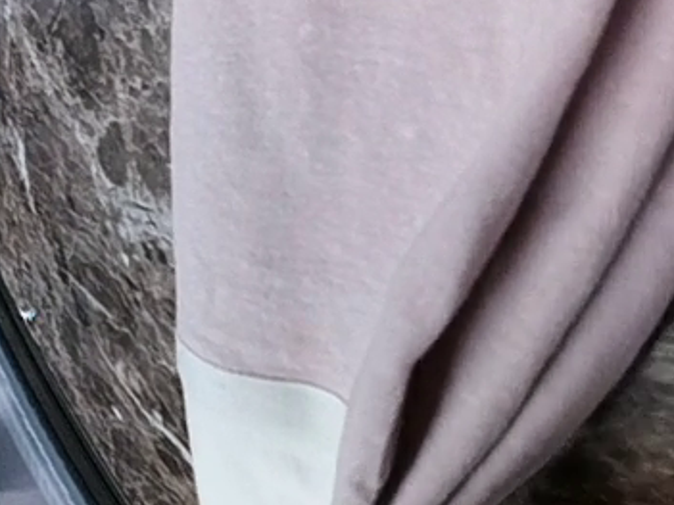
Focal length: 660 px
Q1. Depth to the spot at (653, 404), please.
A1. About 7 cm.

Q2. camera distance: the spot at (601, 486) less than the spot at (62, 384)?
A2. Yes.

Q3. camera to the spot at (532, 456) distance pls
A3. About 7 cm.

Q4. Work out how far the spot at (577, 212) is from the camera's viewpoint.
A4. About 6 cm.

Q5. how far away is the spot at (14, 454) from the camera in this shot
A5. About 37 cm.

